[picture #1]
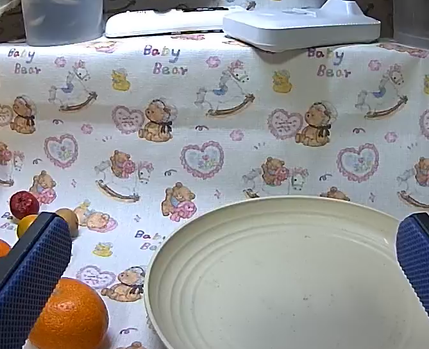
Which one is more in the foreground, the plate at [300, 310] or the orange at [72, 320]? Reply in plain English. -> Comparing how far the plate at [300, 310] and the orange at [72, 320] are from the camera, the nearer is the orange.
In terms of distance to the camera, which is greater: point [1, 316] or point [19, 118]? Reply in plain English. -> Checking point [1, 316] against point [19, 118], the farther from the camera turns out to be point [19, 118].
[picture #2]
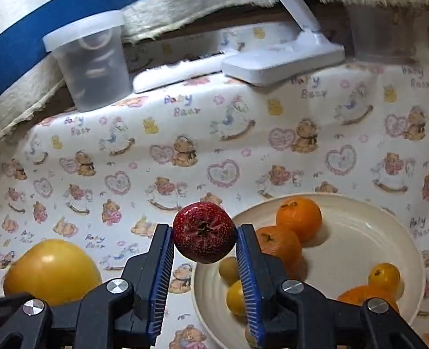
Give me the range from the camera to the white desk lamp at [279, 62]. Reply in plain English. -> The range from the camera to the white desk lamp at [279, 62] is 253 millimetres.
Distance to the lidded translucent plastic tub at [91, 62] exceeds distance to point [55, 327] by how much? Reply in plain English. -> Taking point [55, 327] as the reference, the lidded translucent plastic tub at [91, 62] is farther away by 221 millimetres.
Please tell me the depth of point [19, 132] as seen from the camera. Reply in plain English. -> Seen from the camera, point [19, 132] lies at a depth of 325 millimetres.
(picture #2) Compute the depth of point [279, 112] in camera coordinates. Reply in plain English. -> In camera coordinates, point [279, 112] has a depth of 279 millimetres.
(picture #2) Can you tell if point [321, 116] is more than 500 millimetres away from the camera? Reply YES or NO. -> NO
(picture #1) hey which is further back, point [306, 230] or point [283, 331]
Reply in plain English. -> Of point [306, 230] and point [283, 331], the more distant from the viewpoint is point [306, 230].
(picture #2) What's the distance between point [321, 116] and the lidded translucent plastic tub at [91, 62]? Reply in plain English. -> The distance of point [321, 116] from the lidded translucent plastic tub at [91, 62] is about 258 millimetres.
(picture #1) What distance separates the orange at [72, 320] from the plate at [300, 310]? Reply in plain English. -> The segment joining the orange at [72, 320] and the plate at [300, 310] has a length of 134 millimetres.
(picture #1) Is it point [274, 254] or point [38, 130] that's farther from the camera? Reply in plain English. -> Out of point [274, 254] and point [38, 130], the one further from the camera is point [38, 130].
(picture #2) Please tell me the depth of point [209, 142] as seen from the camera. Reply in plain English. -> Point [209, 142] lies at roughly 304 millimetres from the camera.
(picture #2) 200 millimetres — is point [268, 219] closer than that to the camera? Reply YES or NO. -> NO
